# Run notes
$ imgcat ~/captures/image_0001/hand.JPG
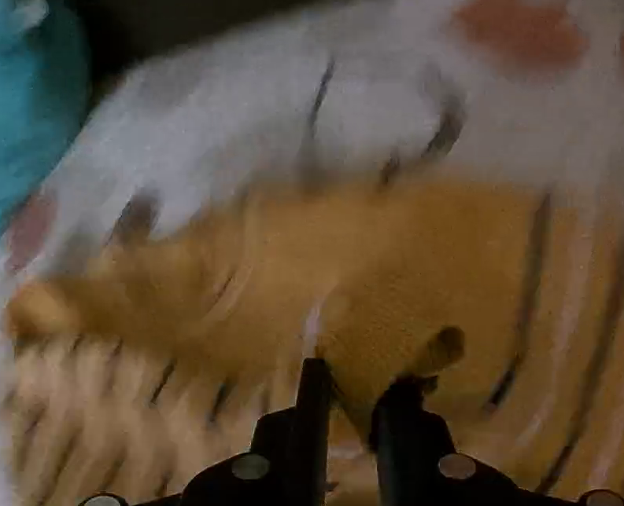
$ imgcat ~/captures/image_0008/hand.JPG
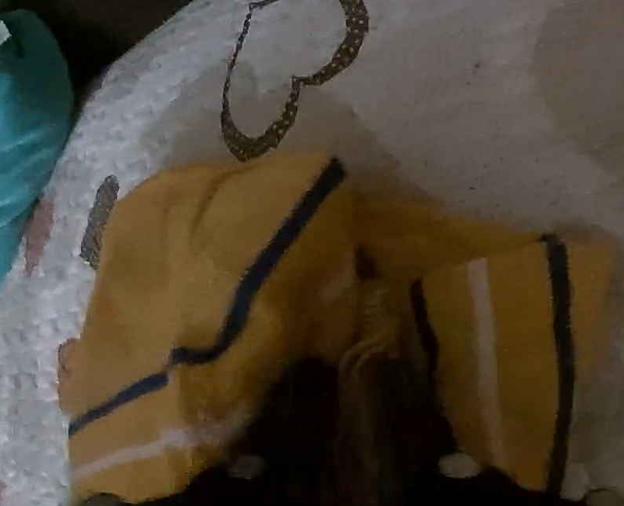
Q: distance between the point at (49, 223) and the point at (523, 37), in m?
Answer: 0.45 metres
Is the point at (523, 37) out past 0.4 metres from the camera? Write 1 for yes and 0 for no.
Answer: 0
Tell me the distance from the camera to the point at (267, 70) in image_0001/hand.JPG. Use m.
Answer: 0.36 metres
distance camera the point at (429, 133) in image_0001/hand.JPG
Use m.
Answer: 0.28 metres
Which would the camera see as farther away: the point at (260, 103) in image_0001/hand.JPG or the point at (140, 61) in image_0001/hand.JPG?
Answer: The point at (140, 61) in image_0001/hand.JPG
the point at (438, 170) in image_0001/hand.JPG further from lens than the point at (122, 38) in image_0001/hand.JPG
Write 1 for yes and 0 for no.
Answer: 0
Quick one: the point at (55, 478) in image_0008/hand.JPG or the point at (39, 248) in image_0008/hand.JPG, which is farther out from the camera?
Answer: The point at (39, 248) in image_0008/hand.JPG
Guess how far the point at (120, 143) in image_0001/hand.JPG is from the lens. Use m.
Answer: 0.40 metres
